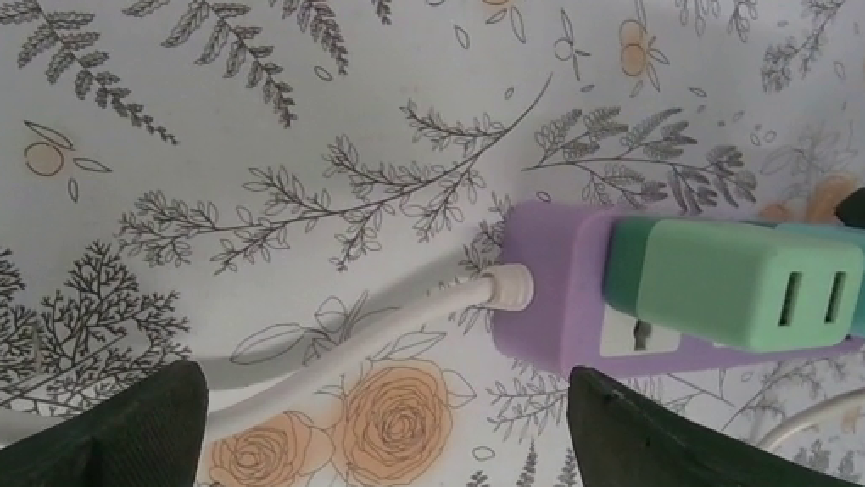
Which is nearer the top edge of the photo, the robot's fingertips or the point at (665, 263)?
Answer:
The point at (665, 263)
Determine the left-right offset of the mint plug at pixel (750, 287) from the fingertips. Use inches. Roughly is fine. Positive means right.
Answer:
3
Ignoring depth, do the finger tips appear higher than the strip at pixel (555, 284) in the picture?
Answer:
No
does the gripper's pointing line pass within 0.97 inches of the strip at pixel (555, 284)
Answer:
No
